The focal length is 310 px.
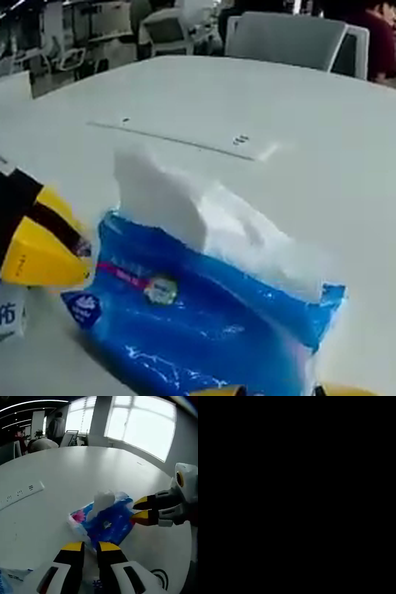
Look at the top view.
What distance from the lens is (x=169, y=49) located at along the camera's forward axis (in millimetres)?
2818

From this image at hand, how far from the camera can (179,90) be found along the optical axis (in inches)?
23.82

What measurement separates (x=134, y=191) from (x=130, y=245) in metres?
0.030

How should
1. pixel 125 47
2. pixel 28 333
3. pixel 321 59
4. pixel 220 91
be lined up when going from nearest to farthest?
1. pixel 28 333
2. pixel 220 91
3. pixel 321 59
4. pixel 125 47

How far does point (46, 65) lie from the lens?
4132 millimetres

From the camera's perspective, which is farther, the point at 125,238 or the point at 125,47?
the point at 125,47

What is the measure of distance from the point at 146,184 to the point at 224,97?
435 mm

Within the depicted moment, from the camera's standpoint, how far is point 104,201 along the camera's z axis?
28.4 cm

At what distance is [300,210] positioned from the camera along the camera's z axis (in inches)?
9.73

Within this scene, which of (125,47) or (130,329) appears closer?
(130,329)

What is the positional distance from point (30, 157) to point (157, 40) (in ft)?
9.237

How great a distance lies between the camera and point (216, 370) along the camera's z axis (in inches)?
4.67

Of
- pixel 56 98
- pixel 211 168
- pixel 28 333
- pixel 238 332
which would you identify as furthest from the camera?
pixel 56 98

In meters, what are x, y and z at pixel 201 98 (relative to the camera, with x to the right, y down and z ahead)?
(0.000, -0.177, 0.537)

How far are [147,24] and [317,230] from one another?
3086 millimetres

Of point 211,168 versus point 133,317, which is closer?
point 133,317

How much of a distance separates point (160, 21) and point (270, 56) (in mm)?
2122

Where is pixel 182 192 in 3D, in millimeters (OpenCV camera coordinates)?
(-7, -2, 132)

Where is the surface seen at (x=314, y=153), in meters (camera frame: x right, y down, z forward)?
(0.131, -0.054, 0.335)

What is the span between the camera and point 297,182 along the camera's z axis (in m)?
0.282

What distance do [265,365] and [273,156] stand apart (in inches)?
10.02

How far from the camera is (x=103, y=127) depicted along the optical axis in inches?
17.89

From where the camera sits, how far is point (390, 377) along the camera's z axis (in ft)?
0.390
